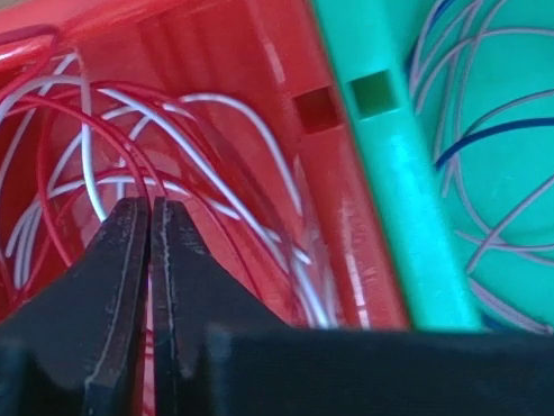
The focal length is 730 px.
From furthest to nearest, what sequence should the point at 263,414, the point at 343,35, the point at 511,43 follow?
1. the point at 511,43
2. the point at 343,35
3. the point at 263,414

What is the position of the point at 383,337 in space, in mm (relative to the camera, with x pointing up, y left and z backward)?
(-6, -5, -37)

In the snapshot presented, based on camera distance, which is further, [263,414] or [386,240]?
[386,240]

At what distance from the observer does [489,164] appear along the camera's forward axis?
206 mm

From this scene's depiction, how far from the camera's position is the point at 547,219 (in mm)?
210

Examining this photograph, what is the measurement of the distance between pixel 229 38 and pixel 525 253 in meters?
0.12

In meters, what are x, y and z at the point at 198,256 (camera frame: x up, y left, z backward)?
(-0.007, 0.012, -0.109)

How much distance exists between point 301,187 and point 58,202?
9.9 cm

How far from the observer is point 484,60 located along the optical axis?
7.80 inches

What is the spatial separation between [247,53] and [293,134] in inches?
0.65

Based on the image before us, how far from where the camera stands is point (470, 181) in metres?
0.21

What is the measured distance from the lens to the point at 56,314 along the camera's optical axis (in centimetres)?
8.5

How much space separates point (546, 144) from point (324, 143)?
0.322ft

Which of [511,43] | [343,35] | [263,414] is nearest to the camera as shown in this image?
[263,414]

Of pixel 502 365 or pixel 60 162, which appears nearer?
pixel 502 365

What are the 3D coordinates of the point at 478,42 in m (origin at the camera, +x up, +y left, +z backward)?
(0.043, -0.051, -0.195)

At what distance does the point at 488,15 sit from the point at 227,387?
0.18 metres

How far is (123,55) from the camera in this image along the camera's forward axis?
0.436ft

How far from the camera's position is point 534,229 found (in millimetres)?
211

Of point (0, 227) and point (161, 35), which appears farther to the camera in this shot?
point (0, 227)

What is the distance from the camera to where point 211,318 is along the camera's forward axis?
0.286 ft

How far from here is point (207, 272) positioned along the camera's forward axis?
10.3 cm

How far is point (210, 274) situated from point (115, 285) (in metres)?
0.01
